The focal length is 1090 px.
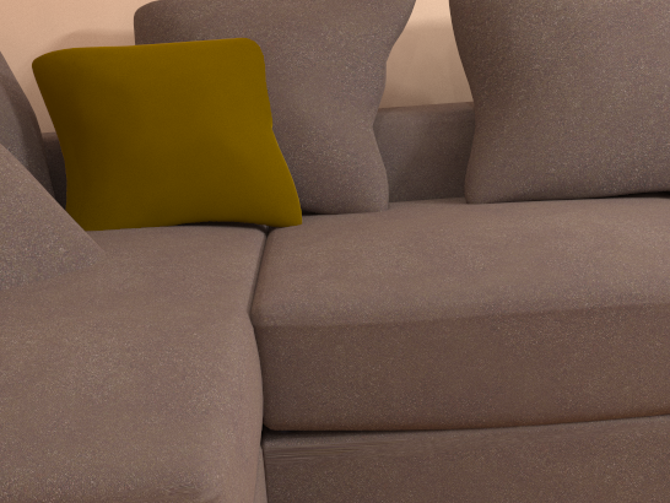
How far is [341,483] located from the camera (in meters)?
1.93

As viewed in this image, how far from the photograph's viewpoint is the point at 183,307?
6.06 feet

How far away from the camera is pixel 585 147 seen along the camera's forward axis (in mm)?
2528

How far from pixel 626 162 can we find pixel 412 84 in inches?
34.3

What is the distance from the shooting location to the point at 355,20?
2764 millimetres

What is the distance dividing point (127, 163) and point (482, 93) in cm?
88

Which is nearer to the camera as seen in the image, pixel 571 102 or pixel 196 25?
pixel 571 102

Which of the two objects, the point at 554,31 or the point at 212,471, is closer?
the point at 212,471

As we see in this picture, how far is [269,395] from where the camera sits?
1.89m

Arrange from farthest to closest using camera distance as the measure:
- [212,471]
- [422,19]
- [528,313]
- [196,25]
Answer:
[422,19] > [196,25] > [528,313] > [212,471]

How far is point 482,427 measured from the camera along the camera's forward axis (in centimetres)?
192

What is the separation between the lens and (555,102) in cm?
255

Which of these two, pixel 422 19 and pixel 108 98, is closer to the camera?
pixel 108 98

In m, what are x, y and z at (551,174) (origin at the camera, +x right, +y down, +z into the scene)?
(0.50, -0.18, 2.55)

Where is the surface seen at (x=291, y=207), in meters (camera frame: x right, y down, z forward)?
(-0.10, -0.10, 2.55)

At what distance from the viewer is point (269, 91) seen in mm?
2658

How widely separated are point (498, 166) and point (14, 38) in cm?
151

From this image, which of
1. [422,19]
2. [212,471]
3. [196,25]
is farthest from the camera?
[422,19]

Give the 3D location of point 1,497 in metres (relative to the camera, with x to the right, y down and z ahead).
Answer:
(-0.38, 0.28, 1.24)

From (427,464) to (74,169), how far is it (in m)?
1.16

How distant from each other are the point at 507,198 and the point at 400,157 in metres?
0.34

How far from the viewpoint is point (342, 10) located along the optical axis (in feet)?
9.12

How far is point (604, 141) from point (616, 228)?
0.43 meters
